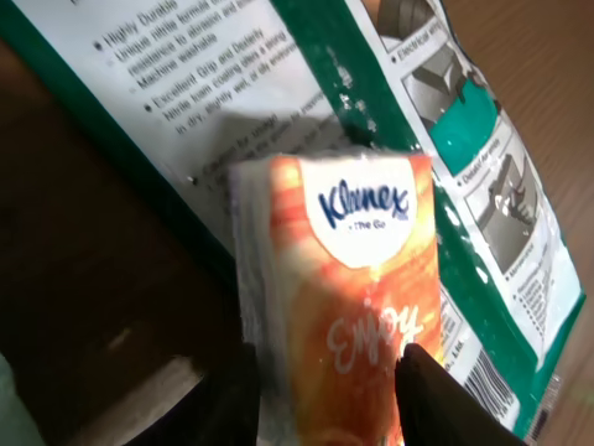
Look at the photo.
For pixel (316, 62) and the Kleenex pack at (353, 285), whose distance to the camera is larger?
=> pixel (316, 62)
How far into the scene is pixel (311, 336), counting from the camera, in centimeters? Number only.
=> 8.1
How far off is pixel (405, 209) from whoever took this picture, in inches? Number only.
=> 3.7
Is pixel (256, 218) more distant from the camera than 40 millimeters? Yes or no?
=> Yes.
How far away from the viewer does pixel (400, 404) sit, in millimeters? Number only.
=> 90
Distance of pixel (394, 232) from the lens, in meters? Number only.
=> 0.092
